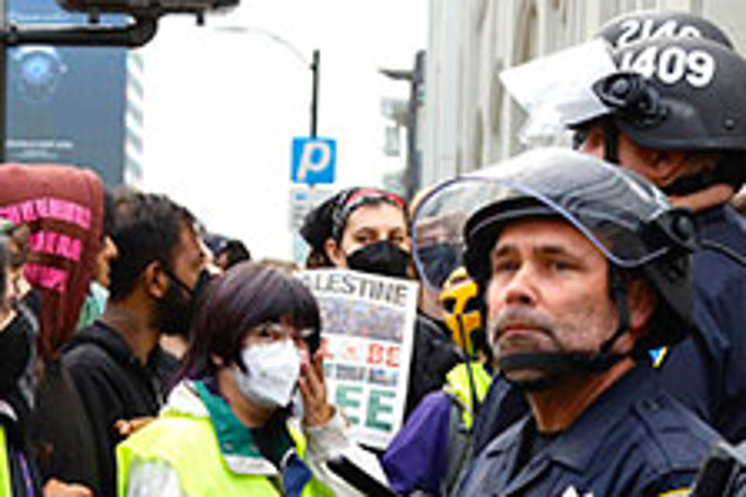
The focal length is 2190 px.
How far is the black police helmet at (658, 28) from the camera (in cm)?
481.6
